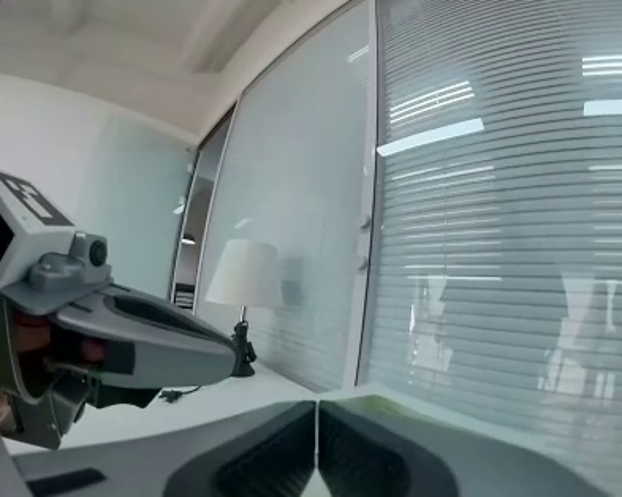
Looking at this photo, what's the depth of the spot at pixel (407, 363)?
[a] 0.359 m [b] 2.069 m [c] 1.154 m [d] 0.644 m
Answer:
a
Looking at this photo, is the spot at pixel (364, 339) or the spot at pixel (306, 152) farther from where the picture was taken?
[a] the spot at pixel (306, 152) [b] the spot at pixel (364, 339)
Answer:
a
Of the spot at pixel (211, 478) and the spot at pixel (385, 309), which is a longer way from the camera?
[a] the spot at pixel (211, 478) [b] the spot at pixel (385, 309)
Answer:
b
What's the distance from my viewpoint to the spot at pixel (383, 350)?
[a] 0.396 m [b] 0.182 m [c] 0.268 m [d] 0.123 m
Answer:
a
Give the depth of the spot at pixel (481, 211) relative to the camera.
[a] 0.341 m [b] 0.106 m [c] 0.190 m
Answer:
a
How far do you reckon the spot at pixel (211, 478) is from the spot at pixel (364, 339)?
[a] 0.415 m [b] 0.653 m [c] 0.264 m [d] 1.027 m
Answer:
a
